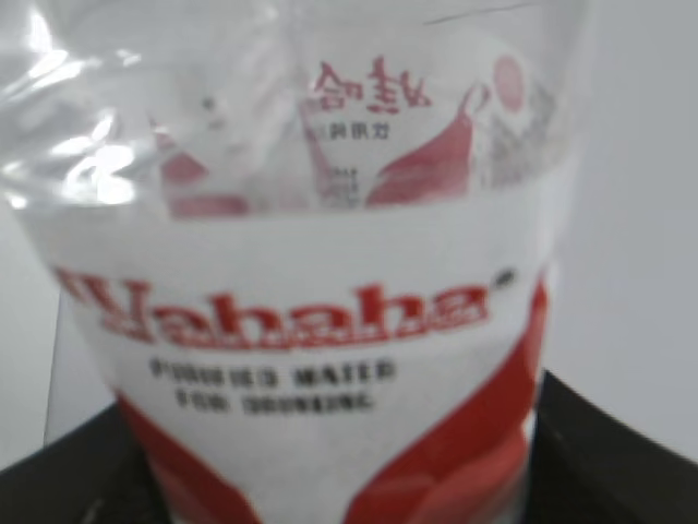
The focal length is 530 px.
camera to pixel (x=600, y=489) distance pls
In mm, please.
61 mm
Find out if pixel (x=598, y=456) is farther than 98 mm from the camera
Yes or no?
no
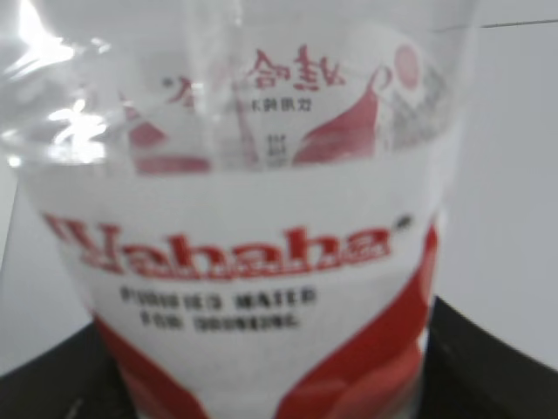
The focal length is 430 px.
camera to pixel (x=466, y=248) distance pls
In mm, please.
339 mm
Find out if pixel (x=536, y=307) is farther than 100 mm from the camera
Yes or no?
yes
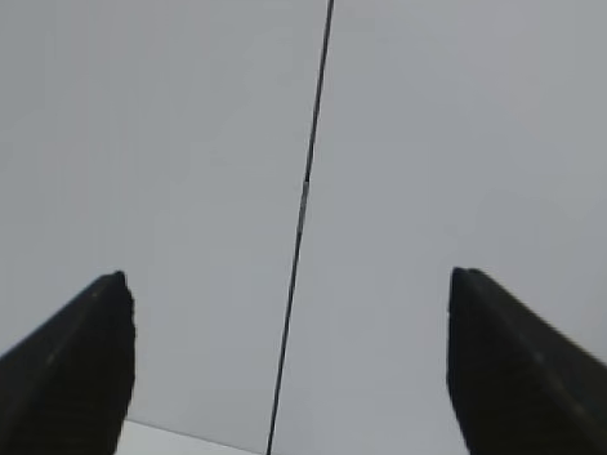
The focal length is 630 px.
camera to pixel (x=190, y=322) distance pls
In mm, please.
576 mm
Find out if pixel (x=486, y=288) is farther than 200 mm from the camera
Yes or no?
no
